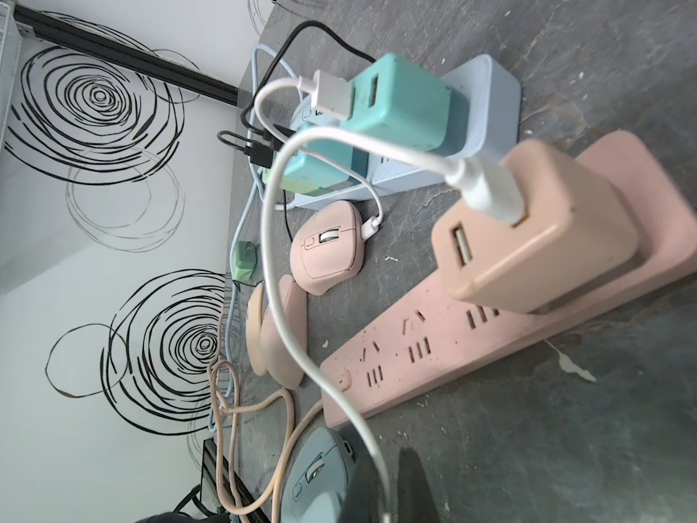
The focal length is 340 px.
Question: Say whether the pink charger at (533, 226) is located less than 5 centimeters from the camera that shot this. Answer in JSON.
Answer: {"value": false}

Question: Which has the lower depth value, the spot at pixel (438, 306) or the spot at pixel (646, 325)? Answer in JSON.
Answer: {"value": "spot at pixel (646, 325)"}

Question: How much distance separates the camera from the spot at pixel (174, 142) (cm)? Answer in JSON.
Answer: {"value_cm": 80.7}

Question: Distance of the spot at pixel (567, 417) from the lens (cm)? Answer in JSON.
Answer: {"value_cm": 12.8}

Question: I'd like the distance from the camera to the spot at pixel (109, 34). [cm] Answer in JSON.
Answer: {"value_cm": 74.9}

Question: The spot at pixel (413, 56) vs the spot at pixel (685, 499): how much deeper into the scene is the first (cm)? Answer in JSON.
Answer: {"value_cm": 15.0}

